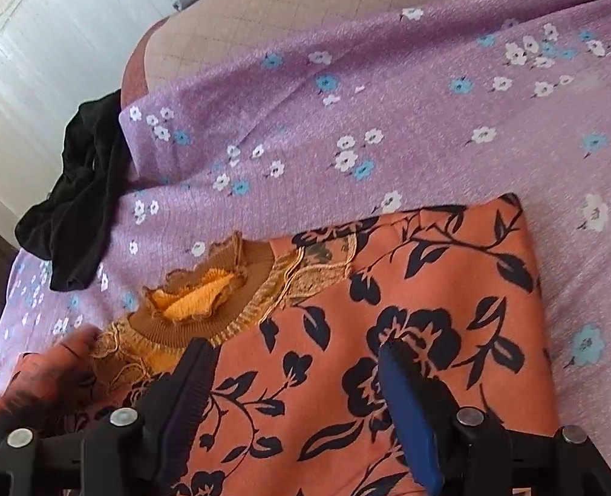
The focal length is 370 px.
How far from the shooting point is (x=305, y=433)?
18.5cm

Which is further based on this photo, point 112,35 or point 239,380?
point 112,35

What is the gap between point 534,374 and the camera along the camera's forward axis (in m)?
0.140

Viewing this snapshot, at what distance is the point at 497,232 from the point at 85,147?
0.689 m

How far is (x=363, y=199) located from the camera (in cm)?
30.3

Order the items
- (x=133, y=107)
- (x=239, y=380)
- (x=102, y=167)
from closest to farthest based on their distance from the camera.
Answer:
1. (x=239, y=380)
2. (x=133, y=107)
3. (x=102, y=167)

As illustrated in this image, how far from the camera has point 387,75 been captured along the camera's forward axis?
0.364m

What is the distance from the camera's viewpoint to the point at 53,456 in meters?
0.060

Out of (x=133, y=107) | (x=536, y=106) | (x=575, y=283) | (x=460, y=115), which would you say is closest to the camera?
(x=575, y=283)

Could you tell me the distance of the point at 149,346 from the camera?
0.991 feet

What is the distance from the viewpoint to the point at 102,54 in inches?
25.68

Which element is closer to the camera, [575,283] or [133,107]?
[575,283]

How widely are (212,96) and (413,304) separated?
1.207 ft

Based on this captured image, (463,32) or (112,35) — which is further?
(112,35)

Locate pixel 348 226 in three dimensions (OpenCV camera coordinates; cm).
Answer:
(3.2, -1.6, 27.6)

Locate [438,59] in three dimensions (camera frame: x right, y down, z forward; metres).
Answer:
(0.142, -0.198, 0.339)

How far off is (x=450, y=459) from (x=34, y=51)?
1006 mm

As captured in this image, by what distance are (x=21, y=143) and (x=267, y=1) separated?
872 mm

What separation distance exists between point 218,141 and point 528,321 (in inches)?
17.11

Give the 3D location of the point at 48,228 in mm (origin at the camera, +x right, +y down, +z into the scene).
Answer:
(-415, -32, 498)

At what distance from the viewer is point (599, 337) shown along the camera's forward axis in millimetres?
148

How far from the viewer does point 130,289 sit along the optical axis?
0.399m

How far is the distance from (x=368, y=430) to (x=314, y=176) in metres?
0.244
